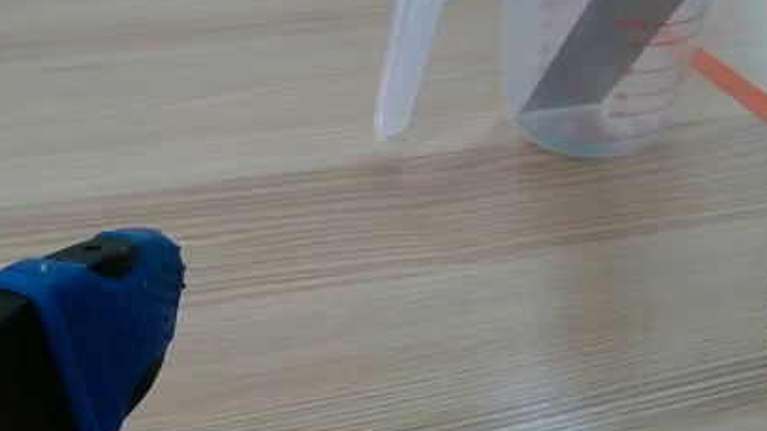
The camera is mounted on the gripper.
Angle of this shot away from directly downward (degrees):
56 degrees
